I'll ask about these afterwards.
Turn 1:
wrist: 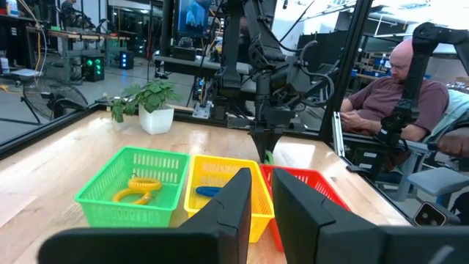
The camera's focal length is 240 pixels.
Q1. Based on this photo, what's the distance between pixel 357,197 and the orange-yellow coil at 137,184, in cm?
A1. 42.2

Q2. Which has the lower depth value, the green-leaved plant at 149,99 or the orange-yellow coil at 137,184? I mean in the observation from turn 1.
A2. orange-yellow coil

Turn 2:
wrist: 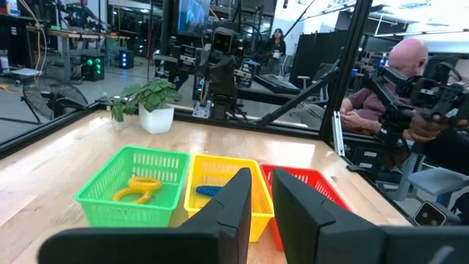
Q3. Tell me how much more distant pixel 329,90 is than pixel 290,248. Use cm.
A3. 67.6

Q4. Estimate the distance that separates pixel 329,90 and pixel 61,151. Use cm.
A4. 72.4

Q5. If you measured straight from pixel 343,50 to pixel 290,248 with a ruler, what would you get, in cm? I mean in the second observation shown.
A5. 75.5

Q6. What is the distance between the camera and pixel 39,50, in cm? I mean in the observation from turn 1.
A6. 320.6

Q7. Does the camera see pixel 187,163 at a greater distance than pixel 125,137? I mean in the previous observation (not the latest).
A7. no

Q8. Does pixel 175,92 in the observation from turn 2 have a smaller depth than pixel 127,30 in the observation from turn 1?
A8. yes

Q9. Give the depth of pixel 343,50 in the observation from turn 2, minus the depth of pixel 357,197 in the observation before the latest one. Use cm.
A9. 22.4

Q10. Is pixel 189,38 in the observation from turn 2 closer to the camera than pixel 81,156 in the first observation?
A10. no

